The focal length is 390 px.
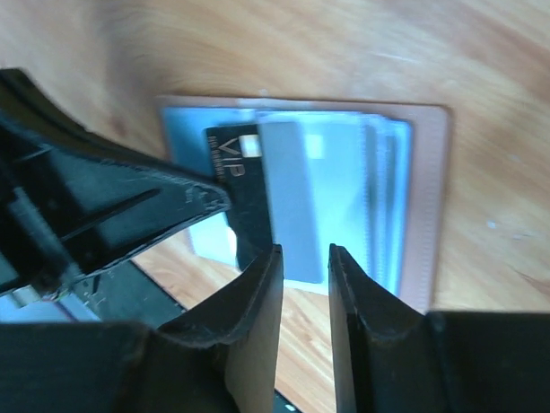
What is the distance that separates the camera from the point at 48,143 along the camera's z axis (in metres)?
0.172

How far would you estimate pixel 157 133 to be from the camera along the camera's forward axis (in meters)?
0.245

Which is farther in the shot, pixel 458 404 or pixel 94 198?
pixel 94 198

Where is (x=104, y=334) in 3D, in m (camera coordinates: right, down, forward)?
(-0.015, 0.011, 0.034)

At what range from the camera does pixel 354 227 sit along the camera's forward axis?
178mm

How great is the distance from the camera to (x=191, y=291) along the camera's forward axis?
300 millimetres

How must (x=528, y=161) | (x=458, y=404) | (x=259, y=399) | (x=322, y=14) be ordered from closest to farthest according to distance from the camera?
(x=458, y=404) → (x=259, y=399) → (x=528, y=161) → (x=322, y=14)

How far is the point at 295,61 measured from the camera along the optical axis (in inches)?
6.72

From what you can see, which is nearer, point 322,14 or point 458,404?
point 458,404

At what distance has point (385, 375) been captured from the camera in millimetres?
48

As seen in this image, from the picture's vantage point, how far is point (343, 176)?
171 mm

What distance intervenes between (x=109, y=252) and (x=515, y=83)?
19.4cm

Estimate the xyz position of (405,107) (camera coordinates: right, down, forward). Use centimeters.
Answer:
(5.2, -4.0, 15.1)

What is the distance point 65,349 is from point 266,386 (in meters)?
0.070

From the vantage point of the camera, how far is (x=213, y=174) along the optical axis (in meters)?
0.207

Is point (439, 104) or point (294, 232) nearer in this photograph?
point (439, 104)

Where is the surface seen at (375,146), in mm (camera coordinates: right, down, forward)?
(42, -25, 158)

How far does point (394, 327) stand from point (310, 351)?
192mm

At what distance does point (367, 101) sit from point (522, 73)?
0.188 ft

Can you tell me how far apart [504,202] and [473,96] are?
0.043m

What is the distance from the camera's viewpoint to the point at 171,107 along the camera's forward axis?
228 mm

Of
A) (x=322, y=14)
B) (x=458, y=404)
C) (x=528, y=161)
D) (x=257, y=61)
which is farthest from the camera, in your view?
(x=257, y=61)

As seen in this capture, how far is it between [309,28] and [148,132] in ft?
0.433
